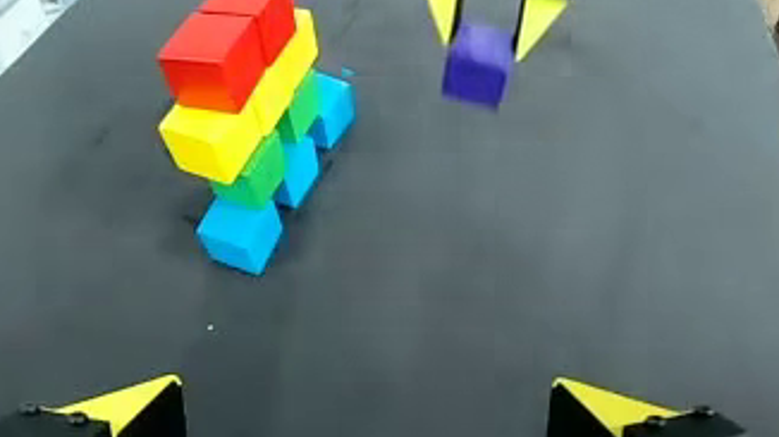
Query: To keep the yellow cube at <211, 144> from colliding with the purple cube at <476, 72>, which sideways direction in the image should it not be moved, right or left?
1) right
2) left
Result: 1
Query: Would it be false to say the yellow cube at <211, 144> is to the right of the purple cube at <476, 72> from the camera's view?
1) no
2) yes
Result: 2
